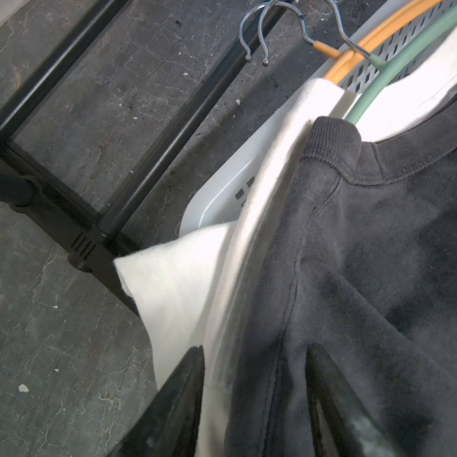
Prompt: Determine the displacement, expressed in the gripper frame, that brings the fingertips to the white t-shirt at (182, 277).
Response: Left: 37mm, up: 5mm, forward: 40mm.

